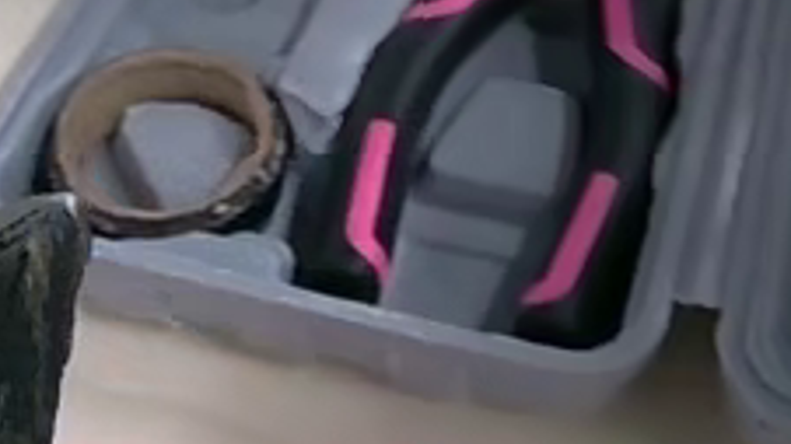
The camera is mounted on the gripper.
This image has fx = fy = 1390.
* **the tape roll distance from lens:** 24.4 cm
* **true width of the tape roll:** 4.0 cm
